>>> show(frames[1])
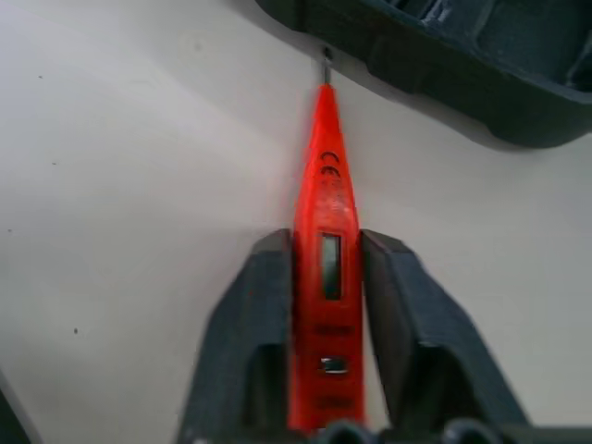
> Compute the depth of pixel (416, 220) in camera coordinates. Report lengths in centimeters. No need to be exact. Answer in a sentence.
It's roughly 10 cm from the lens.
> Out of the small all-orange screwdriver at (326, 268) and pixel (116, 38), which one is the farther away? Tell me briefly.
Pixel (116, 38), I'd say.
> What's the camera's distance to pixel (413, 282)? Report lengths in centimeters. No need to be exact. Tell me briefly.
Roughly 7 cm.
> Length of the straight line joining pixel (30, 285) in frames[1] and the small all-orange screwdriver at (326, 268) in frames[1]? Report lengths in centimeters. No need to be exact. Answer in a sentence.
That's roughly 8 cm.
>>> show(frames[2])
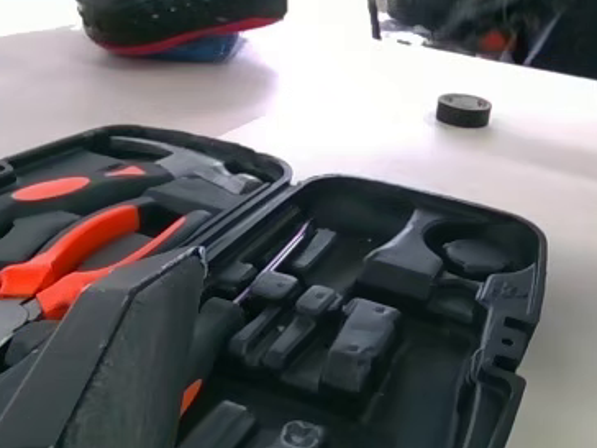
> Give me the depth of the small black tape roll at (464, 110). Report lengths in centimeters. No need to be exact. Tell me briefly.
About 55 cm.
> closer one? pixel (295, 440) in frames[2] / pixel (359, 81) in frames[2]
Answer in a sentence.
Pixel (295, 440) in frames[2] is the nearer one.
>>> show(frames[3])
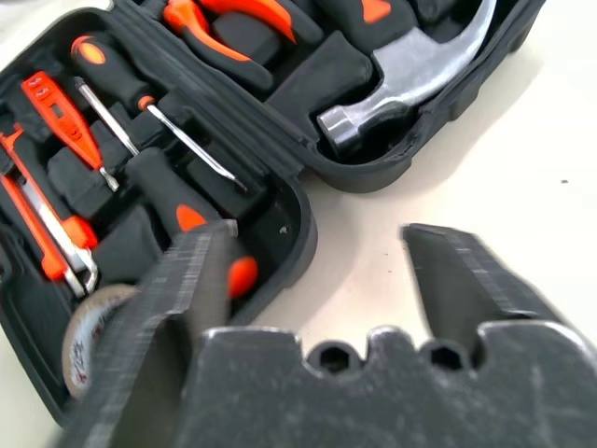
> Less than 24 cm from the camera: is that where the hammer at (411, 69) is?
Yep
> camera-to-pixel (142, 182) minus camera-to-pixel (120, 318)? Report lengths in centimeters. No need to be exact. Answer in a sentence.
The gap is 12 cm.
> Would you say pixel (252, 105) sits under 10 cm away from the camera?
Nope
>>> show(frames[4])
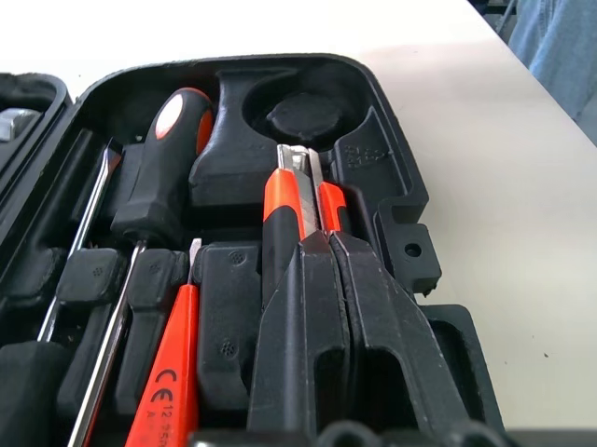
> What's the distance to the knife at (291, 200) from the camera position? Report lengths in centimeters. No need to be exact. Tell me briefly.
Roughly 12 cm from the viewpoint.
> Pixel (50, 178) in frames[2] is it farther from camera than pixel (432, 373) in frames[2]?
Yep
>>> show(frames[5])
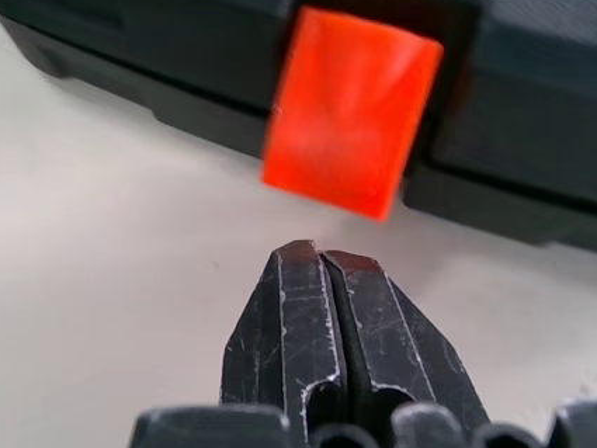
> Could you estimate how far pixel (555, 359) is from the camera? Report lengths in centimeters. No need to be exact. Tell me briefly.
Looks like 14 cm.
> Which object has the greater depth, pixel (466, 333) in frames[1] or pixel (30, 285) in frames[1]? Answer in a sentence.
Pixel (30, 285) in frames[1] is further away.
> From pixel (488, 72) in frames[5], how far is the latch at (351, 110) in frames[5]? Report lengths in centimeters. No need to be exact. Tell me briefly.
Roughly 3 cm.
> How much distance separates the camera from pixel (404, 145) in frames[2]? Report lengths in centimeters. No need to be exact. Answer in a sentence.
Its depth is about 51 cm.
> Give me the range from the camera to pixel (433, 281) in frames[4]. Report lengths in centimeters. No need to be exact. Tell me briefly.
Close to 10 cm.
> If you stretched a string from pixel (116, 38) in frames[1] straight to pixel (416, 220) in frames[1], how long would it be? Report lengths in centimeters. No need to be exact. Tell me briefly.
Around 11 cm, point to point.
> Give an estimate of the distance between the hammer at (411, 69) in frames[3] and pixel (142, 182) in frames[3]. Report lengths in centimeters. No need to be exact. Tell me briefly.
Just about 14 cm.
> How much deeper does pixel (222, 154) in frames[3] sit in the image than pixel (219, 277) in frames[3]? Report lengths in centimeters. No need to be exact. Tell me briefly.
9 cm.
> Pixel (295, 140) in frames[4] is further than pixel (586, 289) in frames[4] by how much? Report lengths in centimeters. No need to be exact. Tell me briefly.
by 3 cm
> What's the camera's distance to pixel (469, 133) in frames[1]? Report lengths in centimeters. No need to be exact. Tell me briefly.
Approximately 11 cm.
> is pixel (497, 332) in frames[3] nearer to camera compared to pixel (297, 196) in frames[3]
Yep
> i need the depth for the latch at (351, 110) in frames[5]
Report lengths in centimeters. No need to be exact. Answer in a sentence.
It's about 11 cm away.
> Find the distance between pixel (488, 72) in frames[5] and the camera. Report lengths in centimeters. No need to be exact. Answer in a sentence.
It's roughly 11 cm from the lens.
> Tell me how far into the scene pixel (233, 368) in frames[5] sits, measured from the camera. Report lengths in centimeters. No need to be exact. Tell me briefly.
7 cm.
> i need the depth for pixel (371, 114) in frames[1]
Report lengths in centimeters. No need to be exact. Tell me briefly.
Somewhere near 11 cm.
